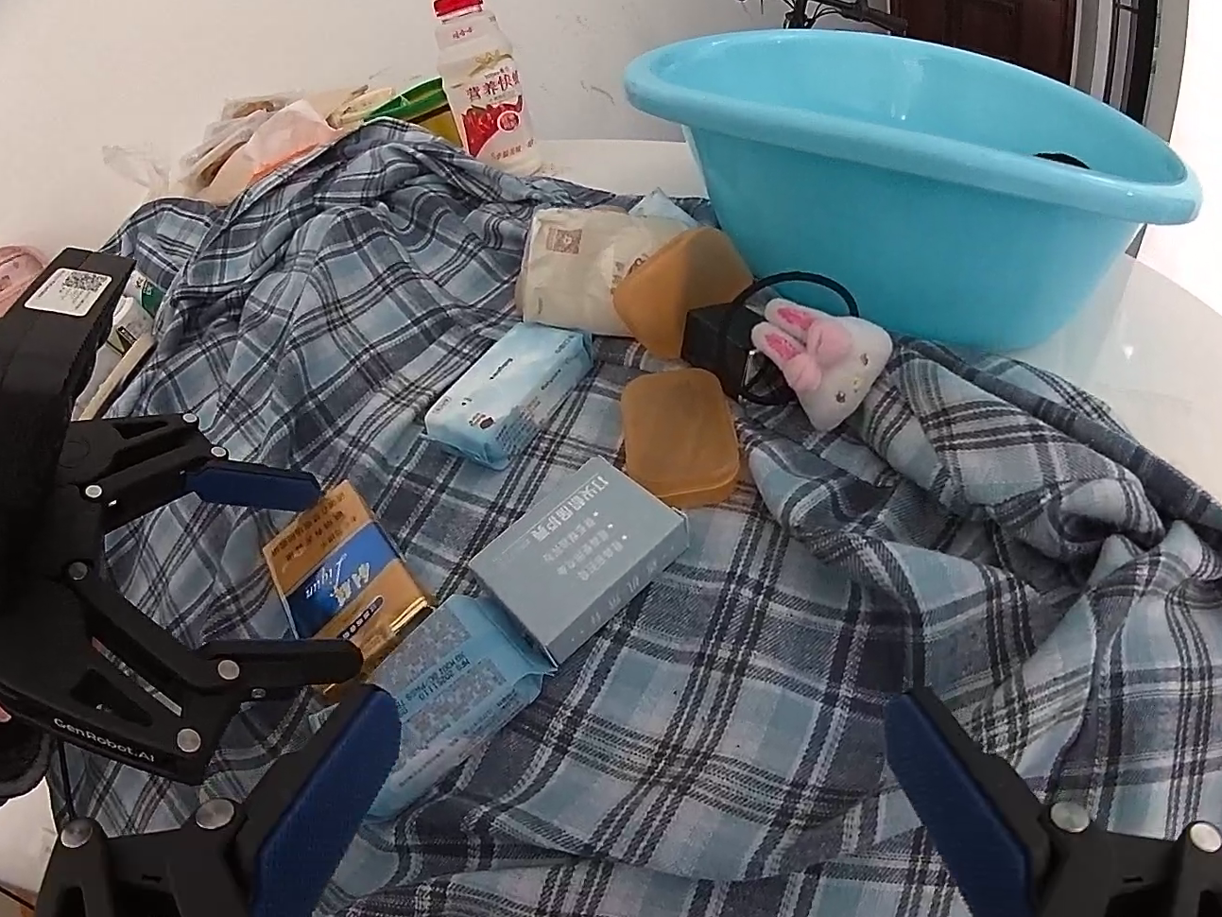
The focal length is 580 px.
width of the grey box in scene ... 6.2 cm.
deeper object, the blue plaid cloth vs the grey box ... The grey box.
